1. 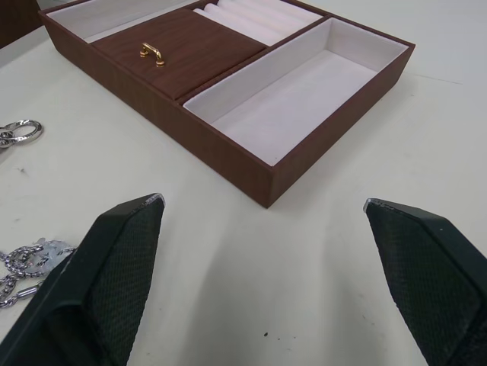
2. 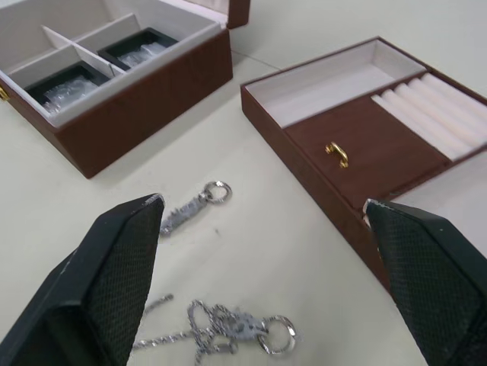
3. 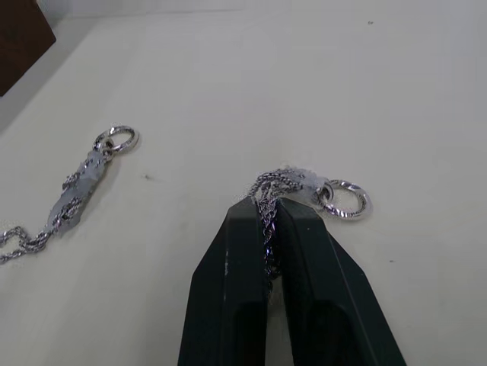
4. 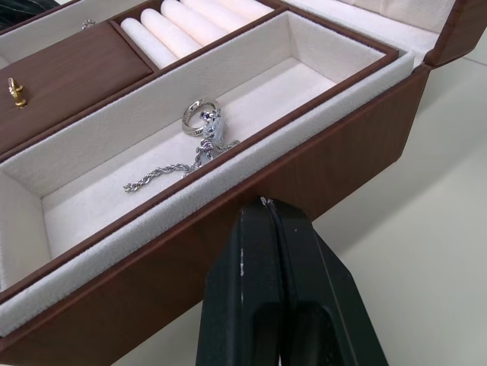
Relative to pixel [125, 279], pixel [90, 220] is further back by 4.0 cm.
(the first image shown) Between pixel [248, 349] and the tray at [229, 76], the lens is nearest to pixel [248, 349].
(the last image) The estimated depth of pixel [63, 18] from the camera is 22.1 cm.
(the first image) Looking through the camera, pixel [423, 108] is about 20.1 cm away.
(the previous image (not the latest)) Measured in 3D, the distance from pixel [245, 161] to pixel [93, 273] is 7.3 cm.
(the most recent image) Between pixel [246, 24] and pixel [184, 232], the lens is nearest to pixel [184, 232].
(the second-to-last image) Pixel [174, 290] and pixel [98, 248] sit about 3.6 cm from each other.
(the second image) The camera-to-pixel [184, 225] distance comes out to 20.3 cm.
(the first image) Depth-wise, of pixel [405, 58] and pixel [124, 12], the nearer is pixel [405, 58].
